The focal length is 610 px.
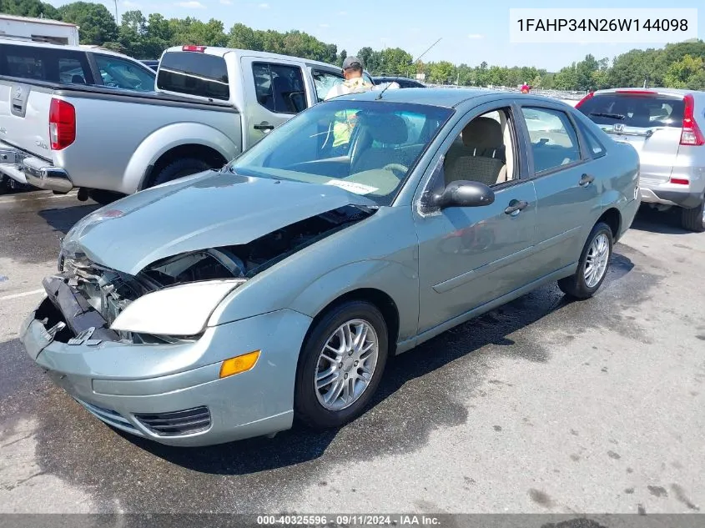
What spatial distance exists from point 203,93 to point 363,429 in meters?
5.39

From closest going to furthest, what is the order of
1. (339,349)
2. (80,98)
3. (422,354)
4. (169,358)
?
(169,358)
(339,349)
(422,354)
(80,98)

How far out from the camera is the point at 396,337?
335cm

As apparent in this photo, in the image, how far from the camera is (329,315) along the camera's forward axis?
2.88 meters

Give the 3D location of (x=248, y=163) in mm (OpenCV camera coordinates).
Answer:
(-695, -668, 4059)

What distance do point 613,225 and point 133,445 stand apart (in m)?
4.22

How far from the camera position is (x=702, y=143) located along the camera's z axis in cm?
730

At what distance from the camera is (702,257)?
6.81m

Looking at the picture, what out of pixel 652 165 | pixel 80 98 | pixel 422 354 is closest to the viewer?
pixel 422 354

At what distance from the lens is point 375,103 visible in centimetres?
404

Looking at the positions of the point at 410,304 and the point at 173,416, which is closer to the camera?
the point at 173,416

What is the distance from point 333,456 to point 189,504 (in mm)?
701

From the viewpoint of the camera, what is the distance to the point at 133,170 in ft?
19.1

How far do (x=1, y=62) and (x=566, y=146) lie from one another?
7.99 m

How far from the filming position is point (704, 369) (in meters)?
4.03

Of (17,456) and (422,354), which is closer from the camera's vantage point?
(17,456)

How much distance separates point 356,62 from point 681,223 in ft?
15.8

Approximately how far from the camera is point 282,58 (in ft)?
24.4

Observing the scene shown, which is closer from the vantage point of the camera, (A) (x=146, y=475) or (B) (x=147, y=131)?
(A) (x=146, y=475)

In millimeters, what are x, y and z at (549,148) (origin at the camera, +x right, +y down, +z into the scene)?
(1430, -836, 4422)

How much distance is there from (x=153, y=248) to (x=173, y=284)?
205 millimetres

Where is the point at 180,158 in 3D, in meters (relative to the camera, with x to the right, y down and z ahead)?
(-1.78, -1.10, 6.30)

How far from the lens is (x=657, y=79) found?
76688mm
